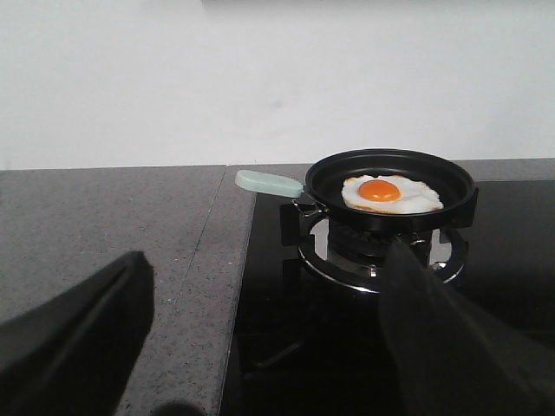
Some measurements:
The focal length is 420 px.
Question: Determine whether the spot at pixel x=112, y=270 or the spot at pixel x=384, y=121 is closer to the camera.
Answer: the spot at pixel x=112, y=270

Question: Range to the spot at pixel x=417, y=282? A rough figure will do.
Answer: about 0.10 m

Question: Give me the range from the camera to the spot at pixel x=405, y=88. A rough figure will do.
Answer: about 0.68 m

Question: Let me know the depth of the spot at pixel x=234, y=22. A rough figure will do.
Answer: about 0.64 m

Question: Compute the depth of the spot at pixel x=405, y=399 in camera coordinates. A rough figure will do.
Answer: about 0.10 m

